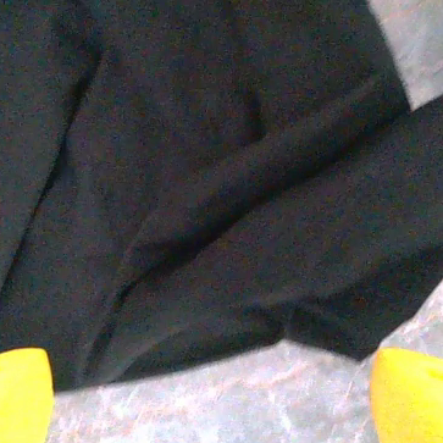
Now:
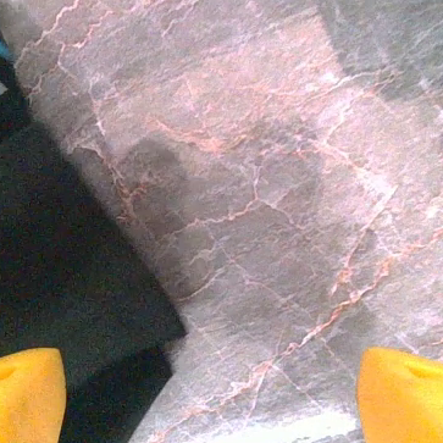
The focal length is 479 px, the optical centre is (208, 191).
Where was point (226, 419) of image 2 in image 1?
[344, 368]
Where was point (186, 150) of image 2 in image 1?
hidden
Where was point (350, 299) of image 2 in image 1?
[441, 311]
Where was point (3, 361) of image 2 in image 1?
on the gripper
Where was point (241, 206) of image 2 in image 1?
hidden
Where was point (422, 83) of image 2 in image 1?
out of view
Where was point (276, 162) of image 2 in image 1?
hidden
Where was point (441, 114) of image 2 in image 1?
out of view
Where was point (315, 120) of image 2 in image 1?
out of view
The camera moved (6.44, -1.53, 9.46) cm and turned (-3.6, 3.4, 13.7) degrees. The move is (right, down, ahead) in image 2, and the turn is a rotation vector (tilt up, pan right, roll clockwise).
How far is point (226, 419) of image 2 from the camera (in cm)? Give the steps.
Same point in image 1: (344, 368)
Lens distortion: small
With the camera's turn undone = (344, 368) rotated by (3.6, -3.4, -13.7) degrees = (345, 300)
Parallax in x = 345 - 226 = 119 px
Pixels from centre = 345 - 208 = 137 px
Depth = (focal length * move right - pixels from centre * move ahead) / parallax = (479 * 6.44 - 137 * 9.46) / 119 = (3084.76 - 1296.02) / 119 = 1788.74 / 119 = 15.0 cm
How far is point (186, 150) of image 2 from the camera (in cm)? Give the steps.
Same point in image 1: hidden, so can't triangulate
Depth by eye ≈ 14.4 cm
